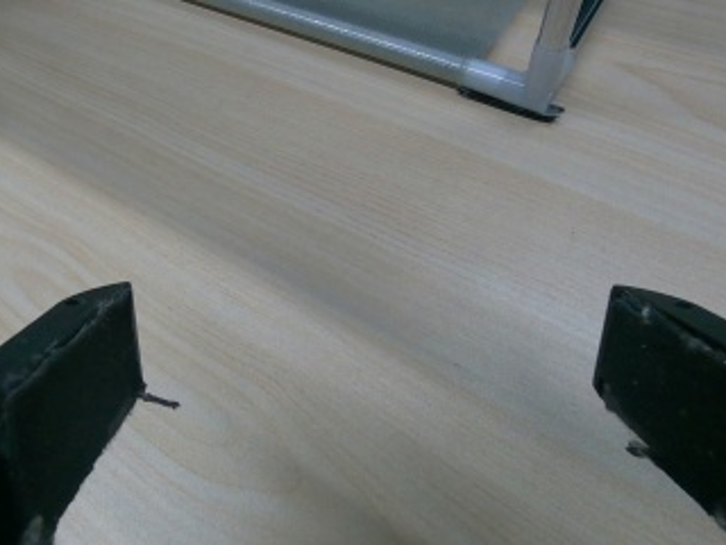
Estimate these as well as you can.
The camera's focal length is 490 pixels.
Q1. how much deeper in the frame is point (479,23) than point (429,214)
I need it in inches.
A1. Roughly 1.8 inches.

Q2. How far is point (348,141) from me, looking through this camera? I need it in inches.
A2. Its depth is about 7.6 inches.

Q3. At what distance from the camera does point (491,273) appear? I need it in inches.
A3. It's 6.4 inches away.

